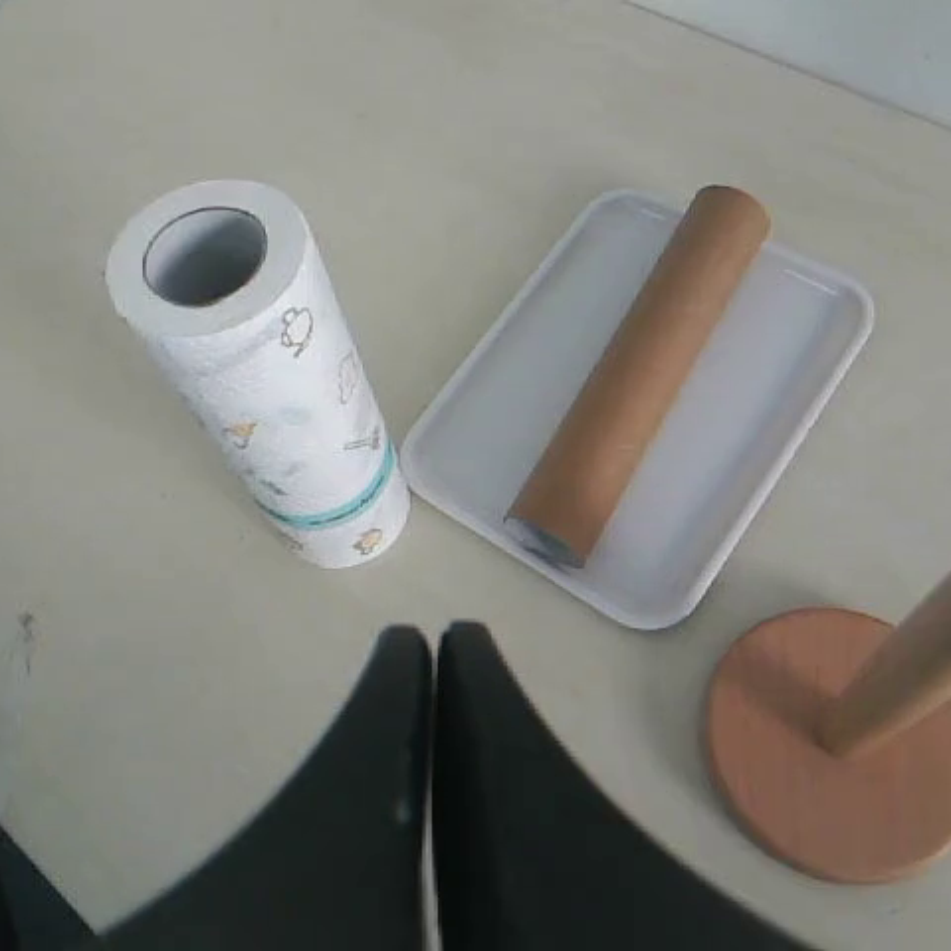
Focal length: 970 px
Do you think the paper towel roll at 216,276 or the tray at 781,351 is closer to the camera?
The paper towel roll.

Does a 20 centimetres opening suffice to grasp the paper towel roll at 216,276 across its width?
Yep.

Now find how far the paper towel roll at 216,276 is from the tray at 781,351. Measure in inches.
14 inches.

